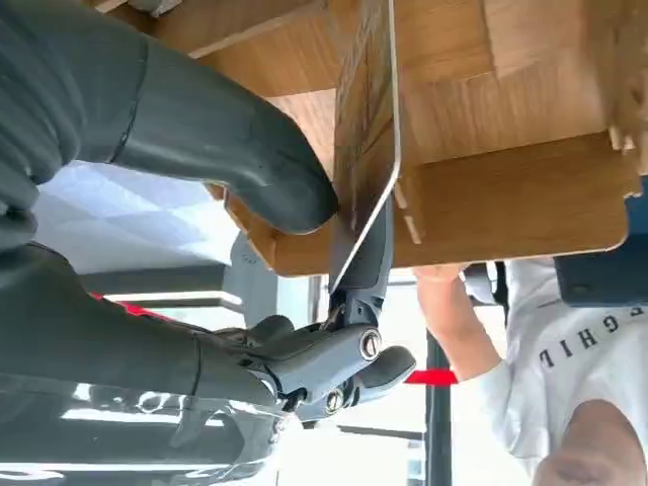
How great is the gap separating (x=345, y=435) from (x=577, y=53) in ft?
11.193

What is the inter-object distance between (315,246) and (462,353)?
57.7cm

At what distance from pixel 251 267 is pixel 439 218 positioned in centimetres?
116.9

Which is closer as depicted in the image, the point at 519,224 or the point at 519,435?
the point at 519,224

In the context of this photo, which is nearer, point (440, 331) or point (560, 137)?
point (560, 137)

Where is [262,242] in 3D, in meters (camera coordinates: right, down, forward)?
(-0.039, 0.000, 0.284)

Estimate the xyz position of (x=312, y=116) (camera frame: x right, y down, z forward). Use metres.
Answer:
(-0.006, -0.073, 0.255)

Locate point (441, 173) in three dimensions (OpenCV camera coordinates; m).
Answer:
(0.071, -0.042, 0.263)

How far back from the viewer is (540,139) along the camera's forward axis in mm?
239

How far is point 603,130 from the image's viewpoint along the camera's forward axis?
0.742ft

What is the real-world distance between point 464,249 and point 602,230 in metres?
0.066

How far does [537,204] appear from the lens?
22.5 centimetres

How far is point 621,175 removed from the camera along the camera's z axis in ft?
0.686

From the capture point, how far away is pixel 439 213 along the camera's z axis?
25.2 cm

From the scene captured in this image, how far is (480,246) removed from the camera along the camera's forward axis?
23.1 cm

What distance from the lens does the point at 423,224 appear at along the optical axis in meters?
0.252

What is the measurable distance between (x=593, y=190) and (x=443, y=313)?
0.532 meters

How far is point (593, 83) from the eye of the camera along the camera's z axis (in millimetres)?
205

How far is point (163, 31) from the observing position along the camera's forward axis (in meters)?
0.201

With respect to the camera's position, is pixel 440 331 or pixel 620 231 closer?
pixel 620 231

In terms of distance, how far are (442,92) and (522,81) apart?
0.038 meters
